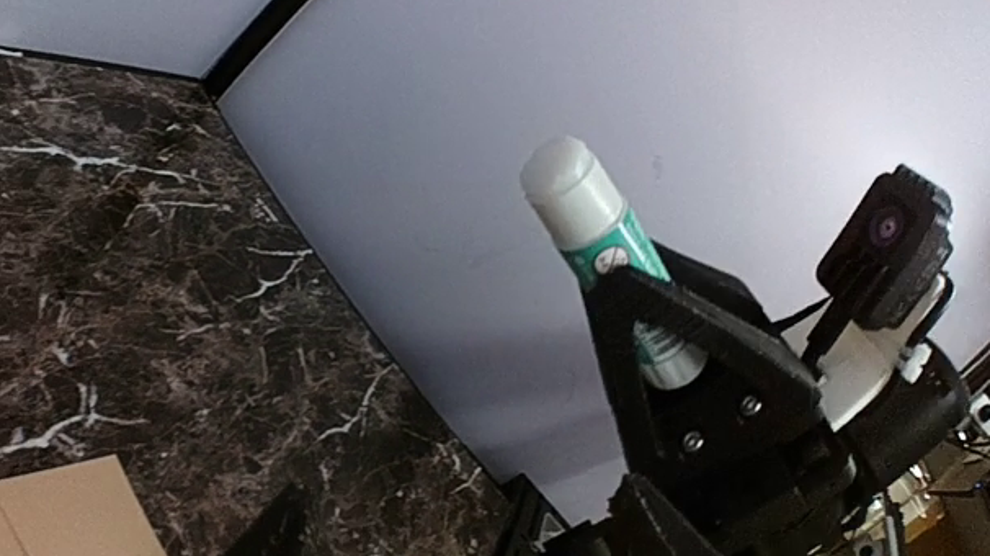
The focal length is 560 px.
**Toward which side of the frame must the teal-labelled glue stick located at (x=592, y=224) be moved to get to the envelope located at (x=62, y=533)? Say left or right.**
left

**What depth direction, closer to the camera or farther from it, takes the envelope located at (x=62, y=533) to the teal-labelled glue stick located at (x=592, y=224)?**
closer

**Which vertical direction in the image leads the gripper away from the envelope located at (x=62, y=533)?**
up

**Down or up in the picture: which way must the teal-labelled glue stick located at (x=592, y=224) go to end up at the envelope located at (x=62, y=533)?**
down

